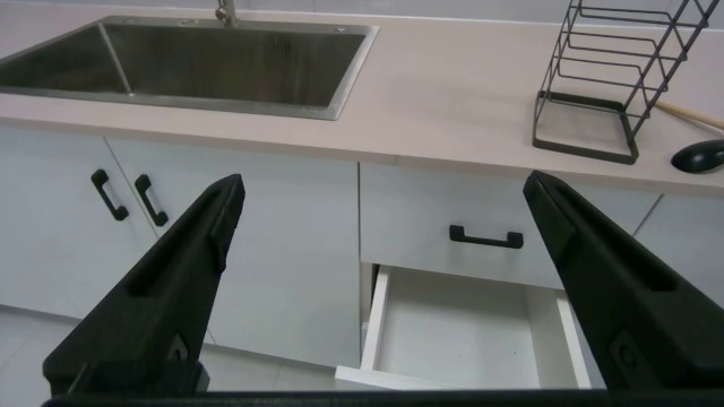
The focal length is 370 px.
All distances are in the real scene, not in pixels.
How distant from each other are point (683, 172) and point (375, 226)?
1.283ft

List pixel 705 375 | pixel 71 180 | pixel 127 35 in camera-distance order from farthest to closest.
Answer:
pixel 127 35 → pixel 71 180 → pixel 705 375

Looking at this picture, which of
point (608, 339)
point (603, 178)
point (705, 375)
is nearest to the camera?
point (705, 375)

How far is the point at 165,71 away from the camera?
94.0 centimetres

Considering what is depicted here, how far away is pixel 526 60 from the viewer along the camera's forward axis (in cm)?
69.6

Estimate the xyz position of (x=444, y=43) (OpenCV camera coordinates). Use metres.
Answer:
(0.176, -0.349, 0.770)

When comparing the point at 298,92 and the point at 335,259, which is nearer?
the point at 335,259

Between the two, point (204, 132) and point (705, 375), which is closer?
point (705, 375)

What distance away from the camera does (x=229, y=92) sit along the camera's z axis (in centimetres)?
94.4

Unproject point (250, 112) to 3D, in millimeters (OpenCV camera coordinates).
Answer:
(-159, -143, 540)

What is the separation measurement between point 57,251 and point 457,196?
2.788 ft

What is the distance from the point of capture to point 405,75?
0.644 m

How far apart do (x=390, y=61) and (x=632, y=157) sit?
0.426 metres

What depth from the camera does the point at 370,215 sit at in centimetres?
55.5

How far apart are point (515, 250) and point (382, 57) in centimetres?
43.1

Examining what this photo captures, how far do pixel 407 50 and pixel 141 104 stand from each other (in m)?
0.489

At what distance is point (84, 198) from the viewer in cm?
65.7

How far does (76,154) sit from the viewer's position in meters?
0.584

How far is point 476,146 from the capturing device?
1.547 ft

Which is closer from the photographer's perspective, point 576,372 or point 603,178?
point 603,178

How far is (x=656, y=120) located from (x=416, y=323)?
519 mm

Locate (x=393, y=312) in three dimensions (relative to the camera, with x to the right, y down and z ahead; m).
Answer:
(0.067, 0.208, 0.755)

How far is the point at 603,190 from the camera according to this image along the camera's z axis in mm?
457
